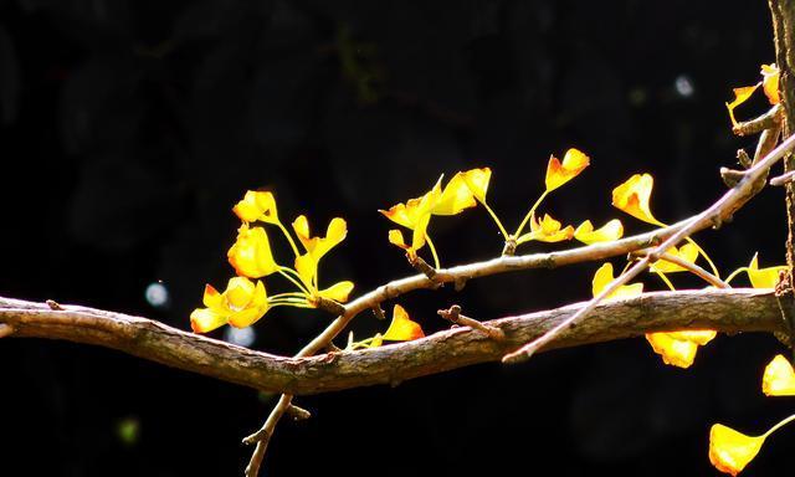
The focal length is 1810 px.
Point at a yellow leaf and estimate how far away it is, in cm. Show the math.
Location: (231, 306)
Opposite edges: (190, 321), (265, 292)
Size in pixels = sqrt((265 - 190)**2 + (321 - 292)**2) = 80 px
Real size ~ 5.7 cm
Depth = focal length * real size / size in pixels = 1810 * 5.7 / 80 = 129.0 cm
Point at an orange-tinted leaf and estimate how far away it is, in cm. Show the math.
Location: (608, 278)
Opposite edges: (594, 276), (641, 293)
Size in pixels = sqrt((641 - 594)**2 + (293 - 276)**2) = 50 px
Real size ~ 3.8 cm
Depth = focal length * real size / size in pixels = 1810 * 3.8 / 50 = 137.6 cm
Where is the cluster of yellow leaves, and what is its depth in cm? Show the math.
Location: (265, 265)
Opposite edges: (193, 328), (338, 218)
Size in pixels = sqrt((338 - 193)**2 + (328 - 218)**2) = 182 px
Real size ~ 13.2 cm
Depth = focal length * real size / size in pixels = 1810 * 13.2 / 182 = 131.3 cm
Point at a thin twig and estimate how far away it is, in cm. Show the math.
Location: (687, 267)
Opposite edges: (632, 252), (731, 286)
Size in pixels = sqrt((731 - 632)**2 + (286 - 252)**2) = 105 px
Real size ~ 7.4 cm
Depth = focal length * real size / size in pixels = 1810 * 7.4 / 105 = 127.6 cm
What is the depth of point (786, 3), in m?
1.285
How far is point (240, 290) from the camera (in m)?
1.295
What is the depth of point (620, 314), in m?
1.269
